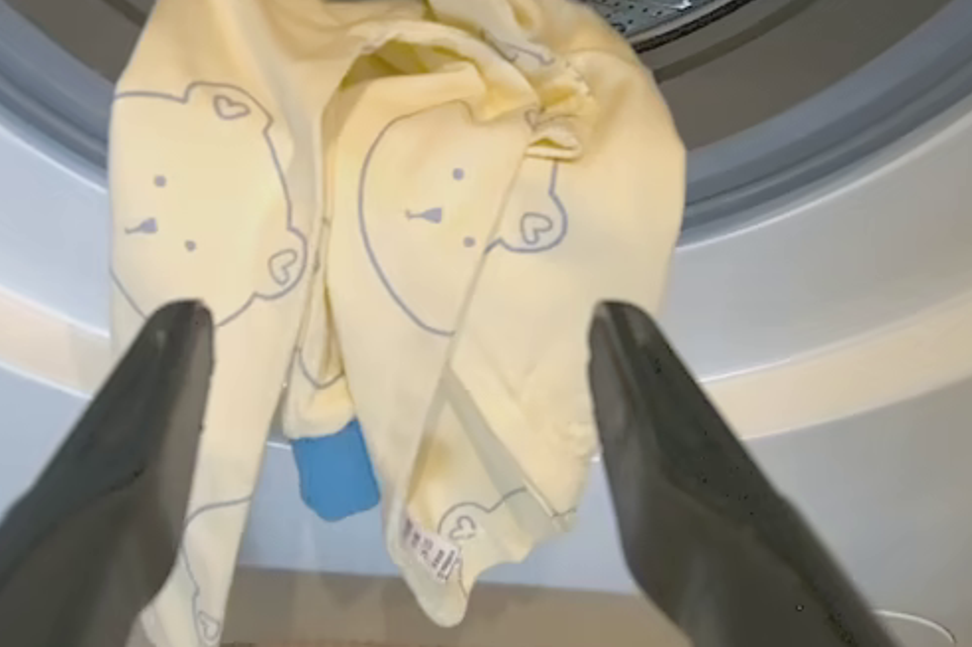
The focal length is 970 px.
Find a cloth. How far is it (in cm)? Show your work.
Pixel: (396, 149)
Opposite edges: (113, 252), (682, 194)
Span in the image = sqrt((682 - 113)^2 + (252 - 194)^2) = 572 px
Real span: about 15.4 cm
Distance from the camera = focal length * real span / span in the image = 970 * 15.4 / 572 = 26.1 cm
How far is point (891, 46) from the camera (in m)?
0.235
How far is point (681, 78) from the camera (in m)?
0.290
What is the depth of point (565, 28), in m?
0.275
